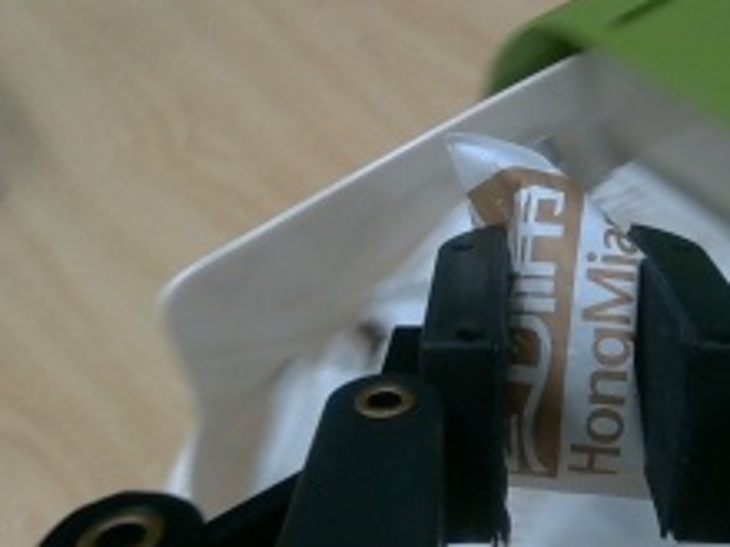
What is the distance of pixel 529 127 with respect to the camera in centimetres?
18.3

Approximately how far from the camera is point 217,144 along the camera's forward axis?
34.5cm

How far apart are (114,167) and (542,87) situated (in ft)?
0.733

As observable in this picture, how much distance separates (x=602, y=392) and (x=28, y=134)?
0.335 meters

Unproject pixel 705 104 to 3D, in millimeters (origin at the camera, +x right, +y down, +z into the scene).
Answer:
(75, -38, 149)

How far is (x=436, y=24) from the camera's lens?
1.294 feet

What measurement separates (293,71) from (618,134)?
0.721 ft

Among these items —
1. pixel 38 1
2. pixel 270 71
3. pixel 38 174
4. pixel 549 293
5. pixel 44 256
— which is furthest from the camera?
pixel 38 1

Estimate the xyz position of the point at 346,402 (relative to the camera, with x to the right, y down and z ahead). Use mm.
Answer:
(-1, 13, 72)

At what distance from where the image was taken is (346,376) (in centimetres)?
18.5

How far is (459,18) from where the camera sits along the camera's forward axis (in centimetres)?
39.8

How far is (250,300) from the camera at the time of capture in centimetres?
16.5

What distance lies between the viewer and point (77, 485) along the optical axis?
0.806ft

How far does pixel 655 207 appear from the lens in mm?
182

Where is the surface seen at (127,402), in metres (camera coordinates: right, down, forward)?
(-0.079, 0.044, 0.263)

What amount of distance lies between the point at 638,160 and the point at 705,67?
3.9 centimetres

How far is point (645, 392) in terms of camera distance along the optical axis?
0.277 ft

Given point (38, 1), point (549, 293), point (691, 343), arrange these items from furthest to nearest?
1. point (38, 1)
2. point (549, 293)
3. point (691, 343)

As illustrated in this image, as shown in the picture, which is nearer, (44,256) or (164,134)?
(44,256)

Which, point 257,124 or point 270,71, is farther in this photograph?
point 270,71

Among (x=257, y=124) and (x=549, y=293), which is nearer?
(x=549, y=293)

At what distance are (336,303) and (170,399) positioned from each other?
0.105 m

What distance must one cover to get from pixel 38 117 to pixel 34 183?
46 mm
